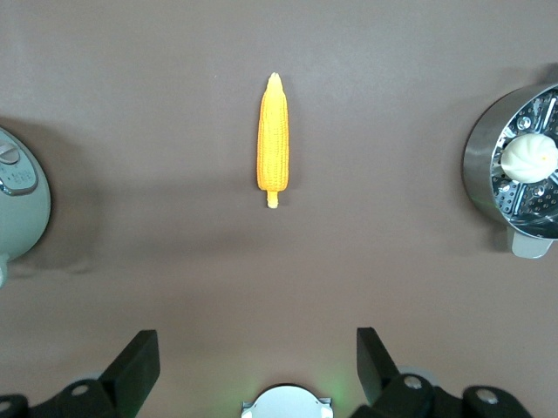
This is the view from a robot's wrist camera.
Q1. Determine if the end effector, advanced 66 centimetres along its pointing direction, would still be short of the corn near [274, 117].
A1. nope

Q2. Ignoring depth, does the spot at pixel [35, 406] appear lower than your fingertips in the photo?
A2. yep

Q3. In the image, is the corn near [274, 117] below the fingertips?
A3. nope

